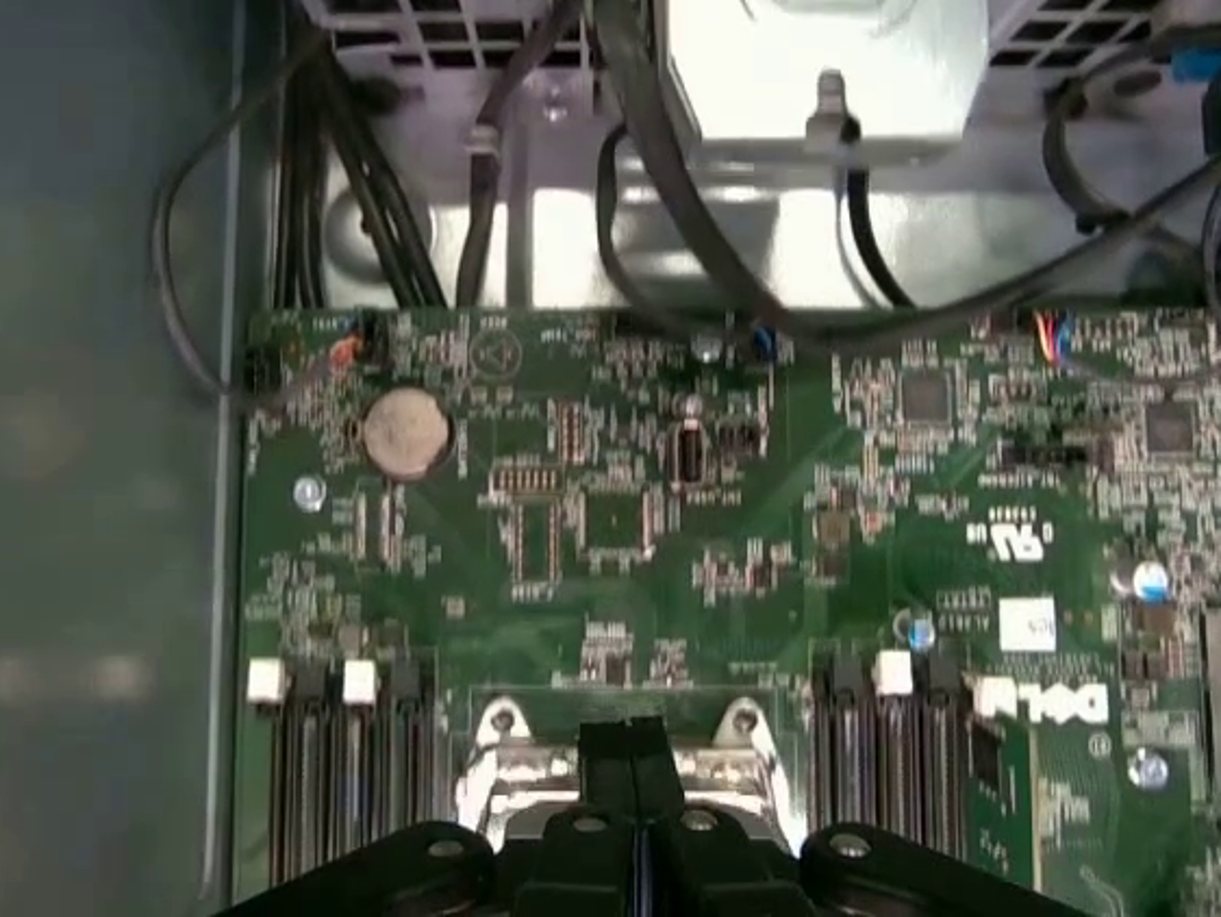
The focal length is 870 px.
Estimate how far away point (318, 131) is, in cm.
22.7
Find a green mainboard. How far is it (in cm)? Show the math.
Pixel: (930, 483)
Edges: (247, 496), (1199, 638)
Apparent size = sqrt((1199 - 247)^2 + (638 - 496)^2) = 963 px
Real size: about 22.6 cm
Distance = focal length * real size / apparent size = 870 * 22.6 / 963 = 20.4 cm
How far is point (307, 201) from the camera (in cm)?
22.5
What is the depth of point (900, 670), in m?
0.18
